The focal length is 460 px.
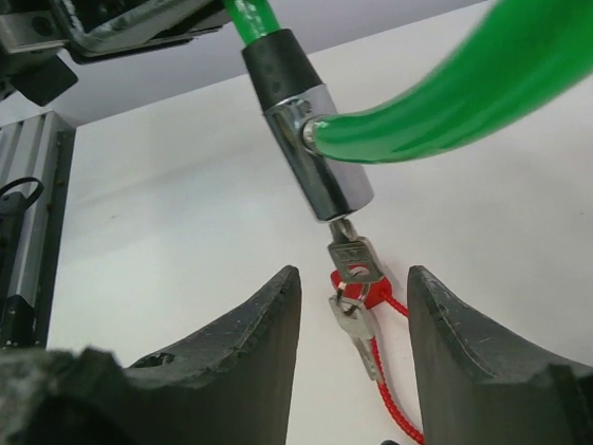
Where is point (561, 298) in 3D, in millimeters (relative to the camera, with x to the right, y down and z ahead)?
(175, 50, 280)

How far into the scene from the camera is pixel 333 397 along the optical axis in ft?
0.89

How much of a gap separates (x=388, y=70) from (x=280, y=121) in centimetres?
47.8

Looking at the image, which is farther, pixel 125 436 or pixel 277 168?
pixel 277 168

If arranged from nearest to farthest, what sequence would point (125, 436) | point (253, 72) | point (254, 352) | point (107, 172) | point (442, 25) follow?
1. point (125, 436)
2. point (254, 352)
3. point (253, 72)
4. point (107, 172)
5. point (442, 25)

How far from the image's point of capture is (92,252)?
1.399 ft

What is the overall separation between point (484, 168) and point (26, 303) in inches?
15.92

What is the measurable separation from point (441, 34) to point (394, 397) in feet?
1.75

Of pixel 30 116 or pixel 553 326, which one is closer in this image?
pixel 553 326

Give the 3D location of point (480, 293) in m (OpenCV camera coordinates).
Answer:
(0.126, 0.049, 0.299)

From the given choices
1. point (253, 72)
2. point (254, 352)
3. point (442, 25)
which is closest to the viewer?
point (254, 352)

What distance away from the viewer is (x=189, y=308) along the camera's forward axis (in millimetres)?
351

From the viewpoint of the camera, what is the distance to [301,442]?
0.843ft

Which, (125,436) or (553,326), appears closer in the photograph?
(125,436)

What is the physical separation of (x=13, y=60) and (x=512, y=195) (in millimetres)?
341

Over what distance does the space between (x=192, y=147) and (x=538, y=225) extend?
1.211 feet

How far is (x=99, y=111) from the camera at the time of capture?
0.70 meters

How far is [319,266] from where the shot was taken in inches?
13.81

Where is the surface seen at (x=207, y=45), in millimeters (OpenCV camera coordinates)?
(-127, -258, 682)

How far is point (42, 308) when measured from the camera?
40.3 centimetres

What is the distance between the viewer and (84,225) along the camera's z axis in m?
0.46

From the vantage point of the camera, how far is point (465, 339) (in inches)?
3.20

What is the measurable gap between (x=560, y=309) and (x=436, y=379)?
0.770 feet
